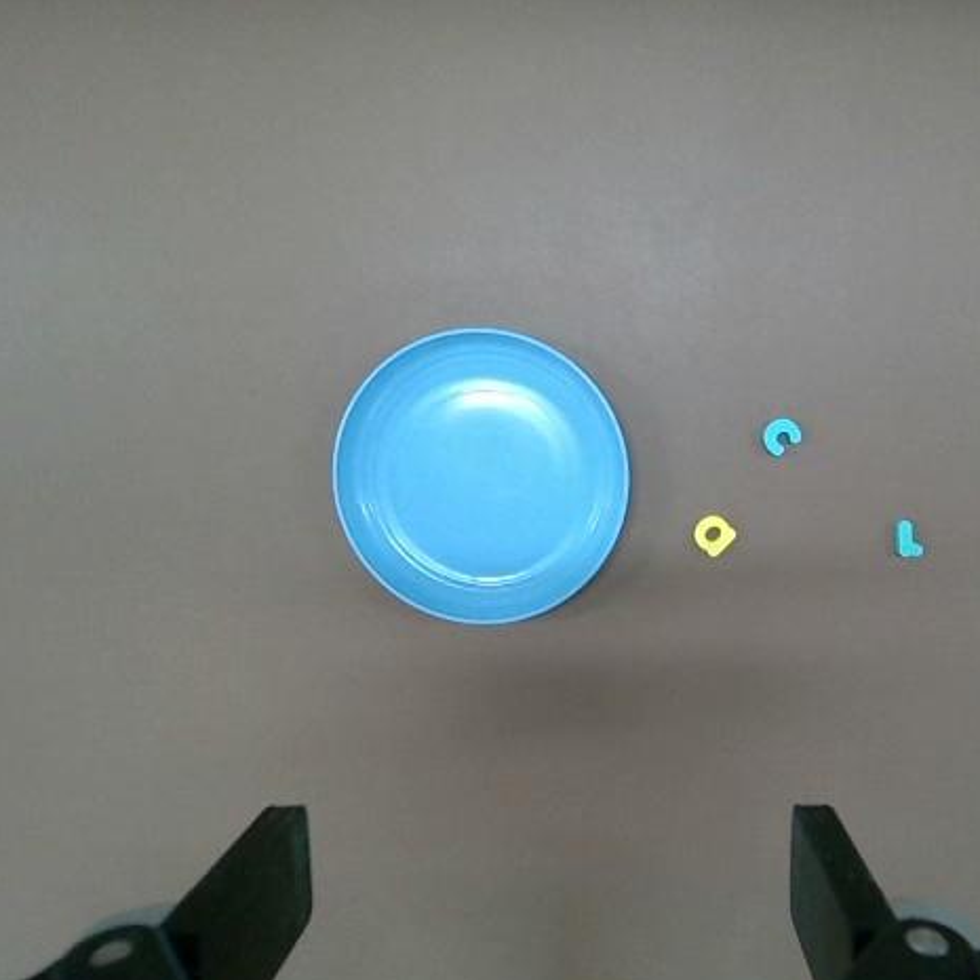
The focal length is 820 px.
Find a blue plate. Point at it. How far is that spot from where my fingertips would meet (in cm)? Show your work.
Where the fingertips would meet: pixel (553, 821), depth ≈ 16.4 cm
Blue plate: pixel (479, 466), depth ≈ 55.9 cm
Forward = object depth - fingertip depth = 55.9 - 16.4 = 39.5 cm
Right of the fingertips ≈ -7.5 cm
Down from the fingertips ≈ -9.4 cm
Distance = √(forward² + right² + down²) = √(39.5² + (-7.5)² + (-9.4)²) = 41.3 cm
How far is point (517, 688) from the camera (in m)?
0.59
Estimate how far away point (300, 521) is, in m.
0.57
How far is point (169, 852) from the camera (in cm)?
61.7
